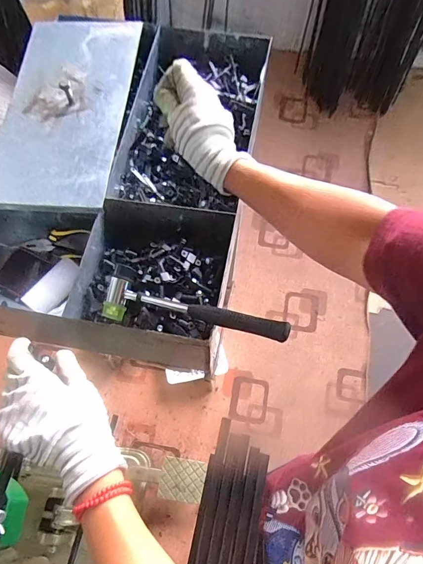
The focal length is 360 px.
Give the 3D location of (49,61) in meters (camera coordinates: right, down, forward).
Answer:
(-0.286, -0.349, 0.736)

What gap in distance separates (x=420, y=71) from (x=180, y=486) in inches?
98.39

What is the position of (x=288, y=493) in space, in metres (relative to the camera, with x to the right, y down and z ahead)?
(0.073, 0.206, 0.300)

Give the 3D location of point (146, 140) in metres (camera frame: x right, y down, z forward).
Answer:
(-0.114, -0.212, 0.688)

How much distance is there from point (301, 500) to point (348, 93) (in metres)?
2.410

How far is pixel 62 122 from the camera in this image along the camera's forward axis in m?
0.656

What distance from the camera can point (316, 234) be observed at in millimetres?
409

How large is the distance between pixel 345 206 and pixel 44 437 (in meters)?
0.355

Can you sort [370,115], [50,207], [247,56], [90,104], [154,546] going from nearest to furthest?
[154,546] → [50,207] → [90,104] → [247,56] → [370,115]

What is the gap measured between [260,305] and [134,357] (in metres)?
1.082

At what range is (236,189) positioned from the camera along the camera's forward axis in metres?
0.453

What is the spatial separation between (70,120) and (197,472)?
98.1cm

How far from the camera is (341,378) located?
4.528ft

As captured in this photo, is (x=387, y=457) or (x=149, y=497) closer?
(x=387, y=457)

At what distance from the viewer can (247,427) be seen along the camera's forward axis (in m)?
1.234

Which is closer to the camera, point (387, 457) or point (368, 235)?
point (387, 457)

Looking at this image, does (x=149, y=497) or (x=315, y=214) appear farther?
(x=149, y=497)

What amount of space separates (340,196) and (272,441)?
3.468ft

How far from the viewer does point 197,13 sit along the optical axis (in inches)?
97.65

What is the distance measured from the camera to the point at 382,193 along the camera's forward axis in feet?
6.642

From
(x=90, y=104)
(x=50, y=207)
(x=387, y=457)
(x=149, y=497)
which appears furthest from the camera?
(x=149, y=497)

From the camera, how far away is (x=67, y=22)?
0.801m

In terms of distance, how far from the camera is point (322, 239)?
406 millimetres
